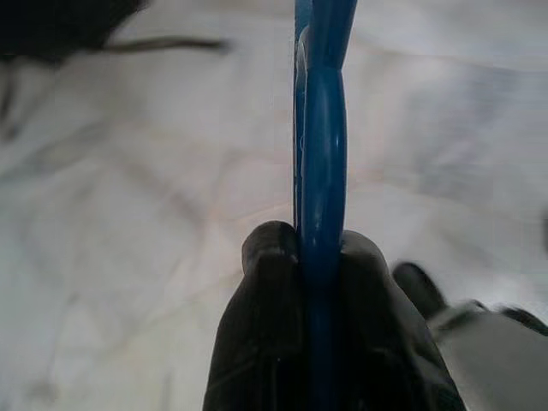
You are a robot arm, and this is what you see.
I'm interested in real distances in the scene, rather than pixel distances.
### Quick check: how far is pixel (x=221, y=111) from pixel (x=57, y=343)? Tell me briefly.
distance from pixel (x=221, y=111) to pixel (x=57, y=343) is roughly 26.9in

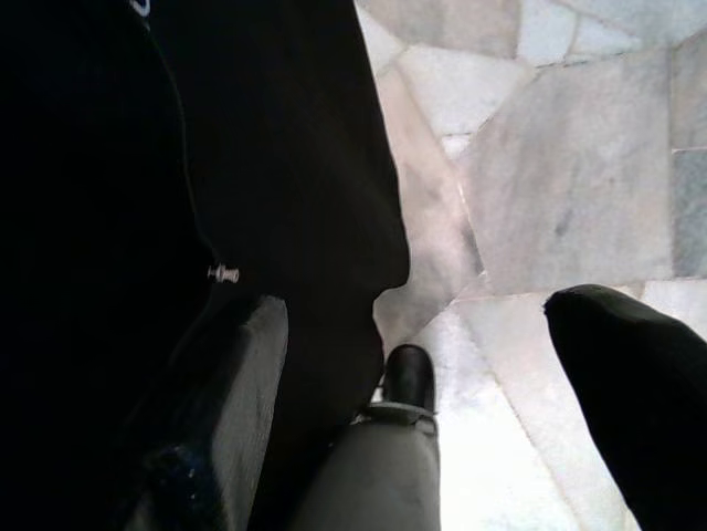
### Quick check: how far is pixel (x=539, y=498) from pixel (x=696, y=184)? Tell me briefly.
distance from pixel (x=539, y=498) to pixel (x=696, y=184) is roughly 18.7in

